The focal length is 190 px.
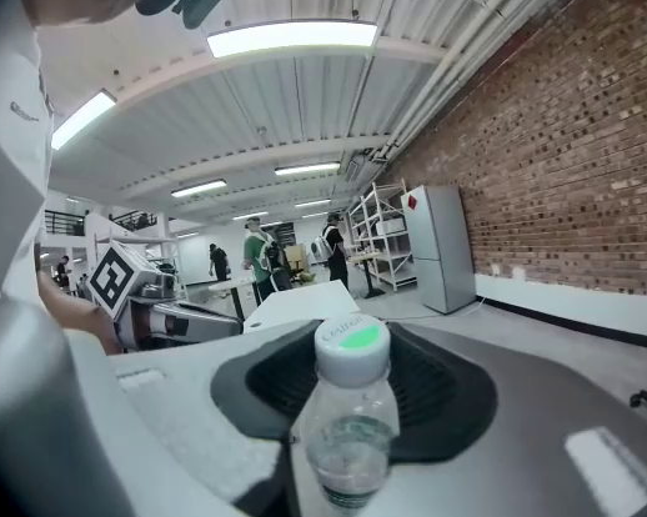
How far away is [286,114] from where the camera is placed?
2047mm

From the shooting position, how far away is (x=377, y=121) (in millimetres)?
2383

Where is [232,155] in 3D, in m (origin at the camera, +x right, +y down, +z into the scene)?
(-1.549, -1.637, 2.786)

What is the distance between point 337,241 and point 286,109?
2.024m

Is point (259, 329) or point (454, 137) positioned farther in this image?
point (454, 137)

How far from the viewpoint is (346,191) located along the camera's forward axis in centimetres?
488.7

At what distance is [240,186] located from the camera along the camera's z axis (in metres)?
4.229

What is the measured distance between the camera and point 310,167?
3.087 meters

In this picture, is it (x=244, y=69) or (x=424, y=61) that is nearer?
(x=424, y=61)

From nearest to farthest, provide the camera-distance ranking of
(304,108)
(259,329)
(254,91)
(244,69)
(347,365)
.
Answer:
(347,365) < (259,329) < (244,69) < (254,91) < (304,108)

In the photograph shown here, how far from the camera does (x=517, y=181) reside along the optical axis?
3.326 feet

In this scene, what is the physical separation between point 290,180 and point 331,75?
10.010ft

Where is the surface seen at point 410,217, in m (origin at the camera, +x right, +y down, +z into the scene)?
(1.014, -0.467, 2.037)

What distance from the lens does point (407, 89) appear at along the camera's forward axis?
1.646 metres

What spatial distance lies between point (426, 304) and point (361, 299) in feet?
3.875

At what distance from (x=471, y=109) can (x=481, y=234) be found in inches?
53.14

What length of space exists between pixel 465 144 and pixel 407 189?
1.476 meters

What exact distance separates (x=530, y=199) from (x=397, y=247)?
275.6cm

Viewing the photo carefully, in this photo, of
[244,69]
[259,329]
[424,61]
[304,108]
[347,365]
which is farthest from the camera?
[304,108]

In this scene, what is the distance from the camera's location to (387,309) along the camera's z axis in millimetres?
2449

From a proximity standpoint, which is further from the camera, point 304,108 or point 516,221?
point 304,108

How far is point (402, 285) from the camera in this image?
3238 mm

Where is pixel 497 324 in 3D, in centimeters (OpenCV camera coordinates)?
(155.0, 66.7, 128.6)
